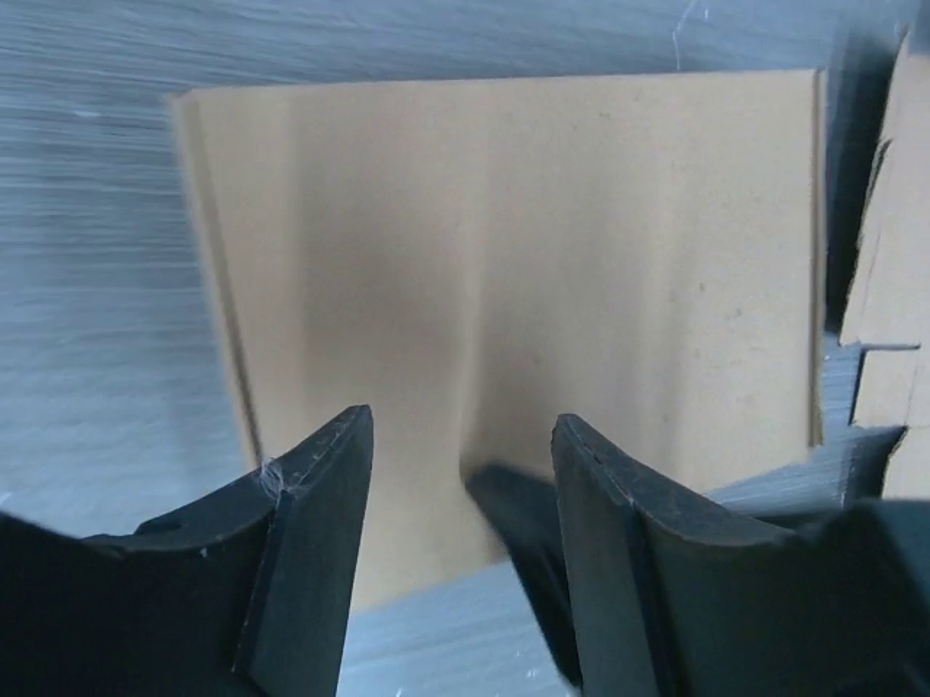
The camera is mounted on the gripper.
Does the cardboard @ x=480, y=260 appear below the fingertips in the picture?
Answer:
No.
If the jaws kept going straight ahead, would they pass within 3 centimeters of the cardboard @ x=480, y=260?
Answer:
Yes.
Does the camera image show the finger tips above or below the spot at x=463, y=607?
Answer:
Above.
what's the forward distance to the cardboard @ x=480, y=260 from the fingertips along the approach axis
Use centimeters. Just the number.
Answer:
7.4
